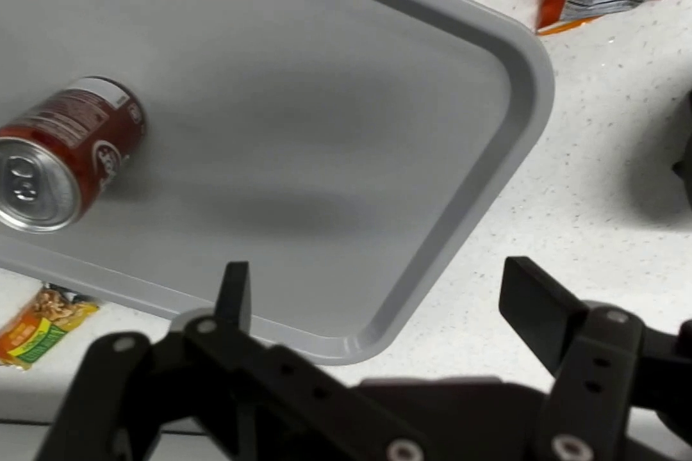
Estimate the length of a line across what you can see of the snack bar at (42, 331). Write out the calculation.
True size ≈ 4.3 cm
Opposite edges: (22, 308), (54, 345)
Size in the image = √((54 - 22)² + (345 - 308)²) = 49 px
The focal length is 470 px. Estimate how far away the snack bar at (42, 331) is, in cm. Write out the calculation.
Depth = focal length · true size / size in the image = 470 · 4.3 / 49 = 41.2 cm
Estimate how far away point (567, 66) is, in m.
0.286
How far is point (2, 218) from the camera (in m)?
0.238
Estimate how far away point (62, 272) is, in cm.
38.3
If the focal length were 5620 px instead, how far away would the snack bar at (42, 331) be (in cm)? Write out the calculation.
Depth = focal length · true size / size in the image = 5620 · 4.3 / 49 = 493.2 cm
